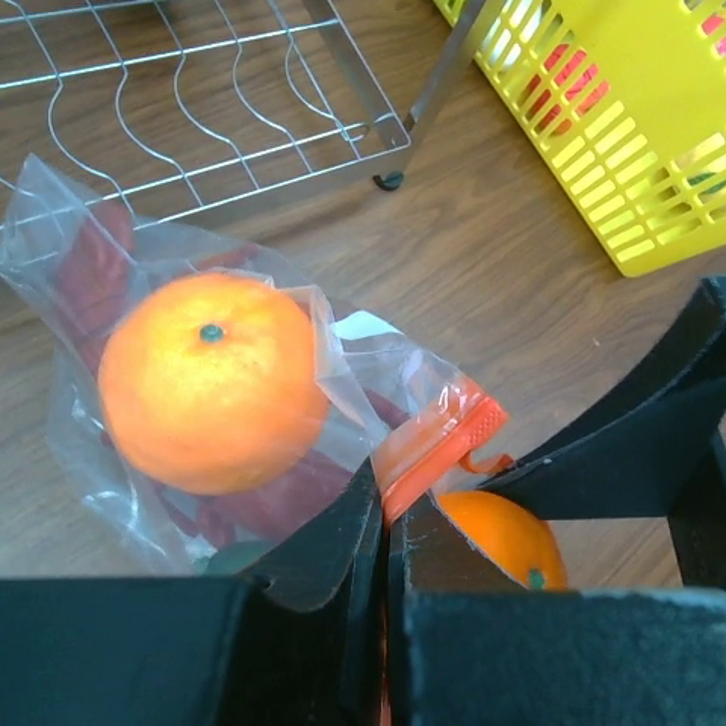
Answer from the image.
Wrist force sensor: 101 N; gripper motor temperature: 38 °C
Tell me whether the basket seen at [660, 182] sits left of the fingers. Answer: No
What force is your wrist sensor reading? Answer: My wrist force sensor is reading 101 N.
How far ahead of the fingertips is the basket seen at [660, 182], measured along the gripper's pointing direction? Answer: 31.4 cm
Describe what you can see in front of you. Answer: Your dark gripper is holding the orange-edged end of a clear plastic bag, with a round orange fruit and some dark red shapes visible at the bag. Another orange fruit is partly hidden behind the gripper. A metal wire rack stands at the top left and a yellow basket with slots sits at the top right, all on a wood-grain surface.
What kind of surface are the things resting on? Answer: They are resting on a brown surface with a wood-grain look.
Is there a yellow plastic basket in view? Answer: Yes, at the top right.
